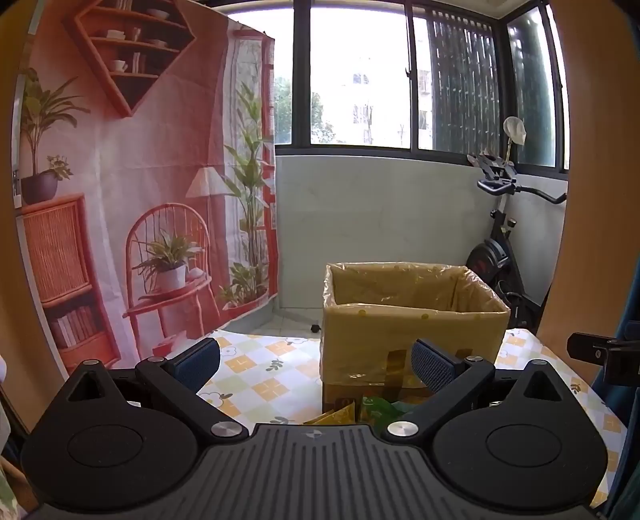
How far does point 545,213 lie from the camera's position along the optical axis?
1139 mm

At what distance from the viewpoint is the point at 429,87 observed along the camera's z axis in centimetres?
153.9

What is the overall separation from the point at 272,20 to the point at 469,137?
1.47 meters

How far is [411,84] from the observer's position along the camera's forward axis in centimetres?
153.2

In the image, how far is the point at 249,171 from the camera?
48.26 inches

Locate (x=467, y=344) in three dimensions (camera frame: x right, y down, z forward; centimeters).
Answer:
(20.9, 10.3, 36.9)

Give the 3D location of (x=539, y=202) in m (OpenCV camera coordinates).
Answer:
(1.134, -0.345, 1.179)

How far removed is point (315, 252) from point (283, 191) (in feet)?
1.25

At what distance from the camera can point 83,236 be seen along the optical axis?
2.043 feet

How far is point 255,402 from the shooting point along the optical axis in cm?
46.0

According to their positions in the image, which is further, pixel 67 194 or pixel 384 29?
pixel 384 29

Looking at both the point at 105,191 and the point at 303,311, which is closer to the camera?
the point at 105,191

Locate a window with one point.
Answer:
(360, 80)

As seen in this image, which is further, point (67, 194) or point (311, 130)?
point (311, 130)

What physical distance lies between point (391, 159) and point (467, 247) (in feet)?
2.33

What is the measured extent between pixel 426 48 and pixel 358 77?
54.0 centimetres

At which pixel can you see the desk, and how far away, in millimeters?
(256,384), 507 millimeters

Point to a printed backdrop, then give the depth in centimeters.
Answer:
[120,180], 70.7 centimeters

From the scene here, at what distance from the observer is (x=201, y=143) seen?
0.96 meters

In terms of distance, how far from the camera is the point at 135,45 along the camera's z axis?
600 millimetres
